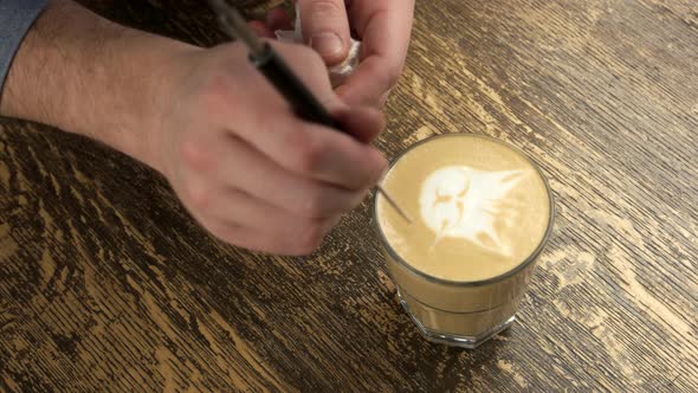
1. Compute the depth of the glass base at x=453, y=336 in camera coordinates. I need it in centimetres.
55.7 cm
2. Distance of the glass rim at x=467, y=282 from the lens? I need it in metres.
0.505 m
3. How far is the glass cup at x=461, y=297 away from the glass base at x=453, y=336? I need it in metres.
0.046 m
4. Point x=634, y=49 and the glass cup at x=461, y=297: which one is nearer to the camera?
the glass cup at x=461, y=297
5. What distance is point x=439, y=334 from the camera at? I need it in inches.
21.9 in
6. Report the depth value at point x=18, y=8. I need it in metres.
0.590 m
